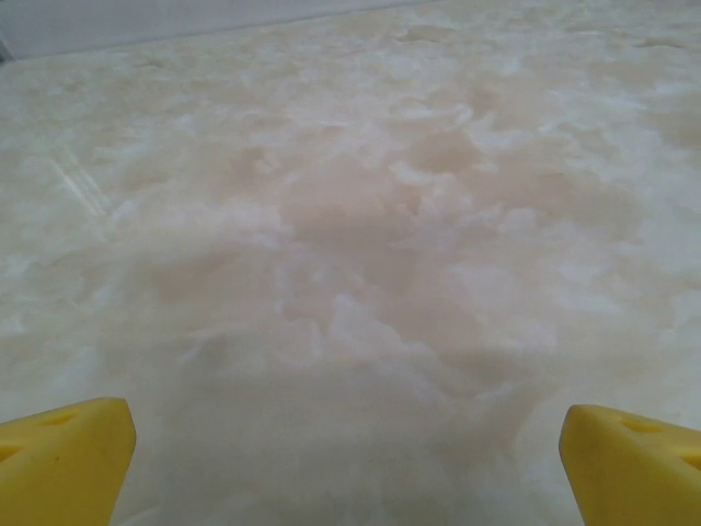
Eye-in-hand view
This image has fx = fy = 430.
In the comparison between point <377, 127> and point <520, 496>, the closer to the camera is point <520, 496>.
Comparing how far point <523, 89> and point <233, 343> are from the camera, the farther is point <523, 89>.
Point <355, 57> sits 31.5 cm from the camera.
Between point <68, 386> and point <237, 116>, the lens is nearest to point <68, 386>.
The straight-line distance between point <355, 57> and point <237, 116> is 10.1 cm.
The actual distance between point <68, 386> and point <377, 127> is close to 20.5 cm.
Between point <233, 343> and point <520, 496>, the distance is 11.6 cm.
